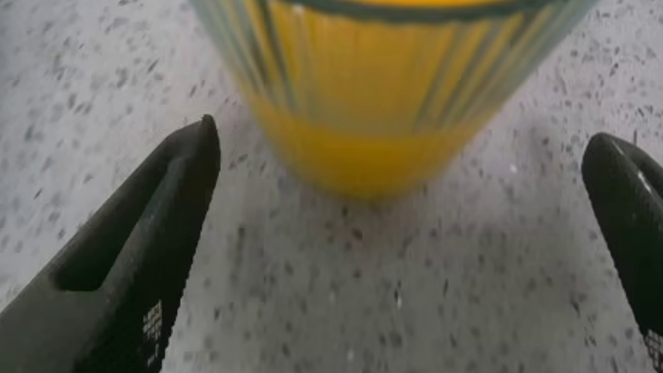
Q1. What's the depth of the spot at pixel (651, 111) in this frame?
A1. Seen from the camera, the spot at pixel (651, 111) lies at a depth of 172 millimetres.

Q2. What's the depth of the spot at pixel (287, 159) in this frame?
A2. Seen from the camera, the spot at pixel (287, 159) lies at a depth of 156 millimetres.

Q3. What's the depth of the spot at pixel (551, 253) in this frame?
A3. Seen from the camera, the spot at pixel (551, 253) lies at a depth of 157 millimetres.

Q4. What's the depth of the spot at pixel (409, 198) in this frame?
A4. Seen from the camera, the spot at pixel (409, 198) lies at a depth of 163 millimetres.

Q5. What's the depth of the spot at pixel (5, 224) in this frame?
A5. Seen from the camera, the spot at pixel (5, 224) lies at a depth of 162 millimetres.

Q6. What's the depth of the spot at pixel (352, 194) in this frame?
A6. Seen from the camera, the spot at pixel (352, 194) lies at a depth of 158 millimetres.

